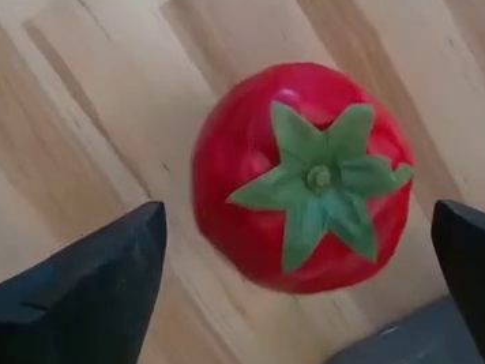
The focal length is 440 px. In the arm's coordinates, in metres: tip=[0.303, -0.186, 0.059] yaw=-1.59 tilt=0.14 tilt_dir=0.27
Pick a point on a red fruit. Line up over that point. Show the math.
Red fruit: pixel (301, 176)
Spot straight below the gripper: (308, 214)
Gap right in the image: about -0.001 m
Gap up in the image: about 0.009 m
Image right, in the arm's axes = (cos(yaw), sin(yaw)) = (cos(-1.59), sin(-1.59)) = (-0.019, -1.000)
Image up, in the arm's axes = (-sin(yaw), cos(yaw)) = (1.000, -0.019)
Move = gap right * image right + gap up * image up = -0.001 * (-0.019, -1.000) + 0.009 * (1.000, -0.019) = (0.009, 0.001) m
New position = tip + move = (0.303, -0.186) + (0.009, 0.001) = (0.312, -0.185) m
Length of the move = sqrt(0.009^2 + 0.001^2) = 0.009 m
Already lined up (within 0.02 m)? 0.009 < 0.02, so yes
